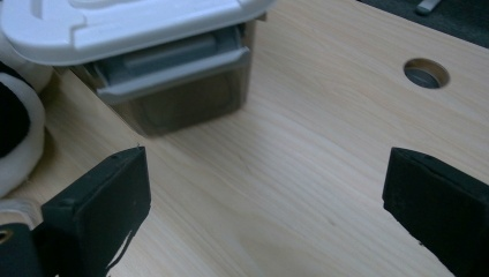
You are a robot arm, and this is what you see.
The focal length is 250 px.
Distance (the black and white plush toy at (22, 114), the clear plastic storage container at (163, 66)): 0.147 metres
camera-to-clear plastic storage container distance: 0.148 metres
